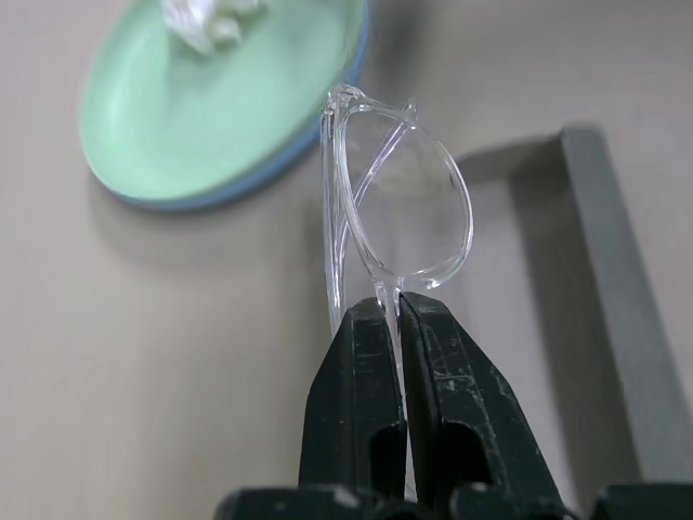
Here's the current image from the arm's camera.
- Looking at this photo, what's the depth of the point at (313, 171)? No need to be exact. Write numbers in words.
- two hundred four millimetres
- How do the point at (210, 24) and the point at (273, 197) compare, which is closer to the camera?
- the point at (273, 197)
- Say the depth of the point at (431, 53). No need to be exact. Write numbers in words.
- two hundred millimetres
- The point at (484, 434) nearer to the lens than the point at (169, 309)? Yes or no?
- yes
